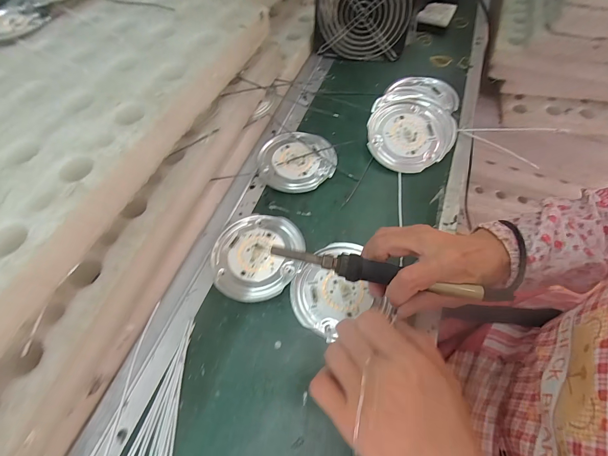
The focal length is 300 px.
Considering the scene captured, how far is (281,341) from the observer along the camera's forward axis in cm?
30.0

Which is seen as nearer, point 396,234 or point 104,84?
point 396,234

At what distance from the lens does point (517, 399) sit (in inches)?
10.53

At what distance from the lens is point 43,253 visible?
21.0cm

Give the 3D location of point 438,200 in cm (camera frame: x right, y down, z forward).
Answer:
(16.8, -3.5, 37.6)

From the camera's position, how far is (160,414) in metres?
0.274

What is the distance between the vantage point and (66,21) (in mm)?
386

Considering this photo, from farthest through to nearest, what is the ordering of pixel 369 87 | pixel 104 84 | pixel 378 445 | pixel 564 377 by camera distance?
pixel 369 87, pixel 104 84, pixel 564 377, pixel 378 445

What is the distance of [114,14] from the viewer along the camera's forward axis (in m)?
0.385

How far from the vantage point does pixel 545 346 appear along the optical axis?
0.262 metres

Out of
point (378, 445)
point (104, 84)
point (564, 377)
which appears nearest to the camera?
point (378, 445)

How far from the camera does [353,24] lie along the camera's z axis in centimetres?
47.9

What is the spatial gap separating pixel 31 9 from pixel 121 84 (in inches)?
9.99

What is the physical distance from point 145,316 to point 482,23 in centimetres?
75.8

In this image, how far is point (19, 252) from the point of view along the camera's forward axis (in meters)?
0.207

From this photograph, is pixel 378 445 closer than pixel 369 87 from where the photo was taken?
Yes

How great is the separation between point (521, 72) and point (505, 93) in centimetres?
8.1

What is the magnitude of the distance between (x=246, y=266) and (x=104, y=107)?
206 mm

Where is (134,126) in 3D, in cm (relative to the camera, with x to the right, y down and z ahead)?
(-15.1, -9.1, 26.9)

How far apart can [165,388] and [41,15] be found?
0.495m

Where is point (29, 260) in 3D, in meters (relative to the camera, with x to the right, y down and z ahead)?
(-0.186, 0.022, 0.204)

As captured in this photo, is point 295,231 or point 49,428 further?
point 295,231

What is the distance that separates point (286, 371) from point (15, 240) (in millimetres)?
240
